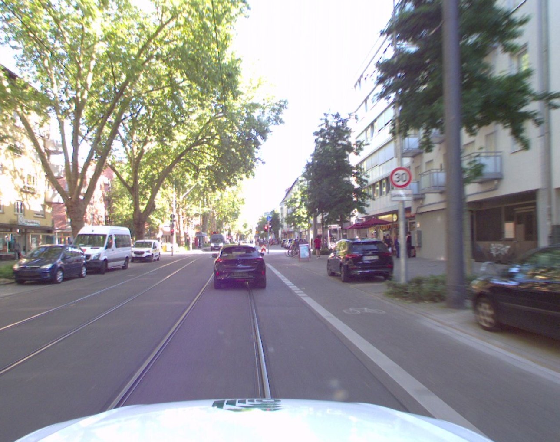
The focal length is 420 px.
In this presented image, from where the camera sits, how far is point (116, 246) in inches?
907

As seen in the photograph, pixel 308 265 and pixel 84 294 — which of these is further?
pixel 308 265

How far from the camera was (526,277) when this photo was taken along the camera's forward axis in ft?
20.7

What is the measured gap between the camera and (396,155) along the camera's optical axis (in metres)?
28.3

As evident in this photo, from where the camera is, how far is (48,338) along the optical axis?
21.3 feet

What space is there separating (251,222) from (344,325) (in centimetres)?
5074

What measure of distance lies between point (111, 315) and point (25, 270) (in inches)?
372

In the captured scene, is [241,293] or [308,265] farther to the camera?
[308,265]

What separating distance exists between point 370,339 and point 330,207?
26.1m

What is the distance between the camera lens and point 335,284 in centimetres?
1479

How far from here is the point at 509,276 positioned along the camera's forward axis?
675 cm

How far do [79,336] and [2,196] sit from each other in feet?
113

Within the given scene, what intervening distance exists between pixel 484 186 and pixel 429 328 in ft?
48.6

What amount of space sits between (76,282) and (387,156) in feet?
83.9

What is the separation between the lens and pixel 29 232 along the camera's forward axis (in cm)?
4234

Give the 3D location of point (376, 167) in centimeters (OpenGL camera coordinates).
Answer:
(801, 452, -3771)

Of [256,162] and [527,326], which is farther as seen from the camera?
[256,162]

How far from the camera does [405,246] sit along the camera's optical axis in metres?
27.6

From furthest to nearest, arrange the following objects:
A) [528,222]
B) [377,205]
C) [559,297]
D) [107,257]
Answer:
1. [377,205]
2. [107,257]
3. [528,222]
4. [559,297]

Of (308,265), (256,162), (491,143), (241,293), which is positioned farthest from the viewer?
(256,162)

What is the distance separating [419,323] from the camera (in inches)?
312

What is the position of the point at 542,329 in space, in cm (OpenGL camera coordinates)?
(349, -145, -599)

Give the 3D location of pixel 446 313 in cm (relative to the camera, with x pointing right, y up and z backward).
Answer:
(324, -184, -870)
